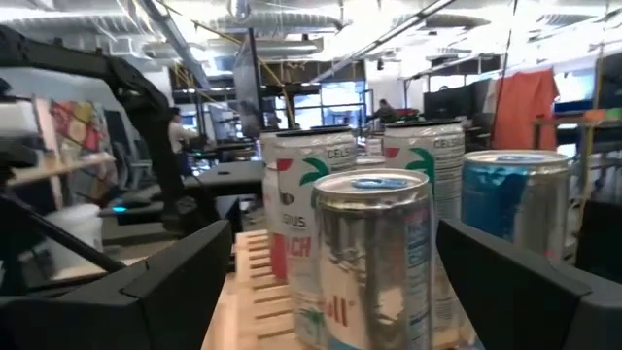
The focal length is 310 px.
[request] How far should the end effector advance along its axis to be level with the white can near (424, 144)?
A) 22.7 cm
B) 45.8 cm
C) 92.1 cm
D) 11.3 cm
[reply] D
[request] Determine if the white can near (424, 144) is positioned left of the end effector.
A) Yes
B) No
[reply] B
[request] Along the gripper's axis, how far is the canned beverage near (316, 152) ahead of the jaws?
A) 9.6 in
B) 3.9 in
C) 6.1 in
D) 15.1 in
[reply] B
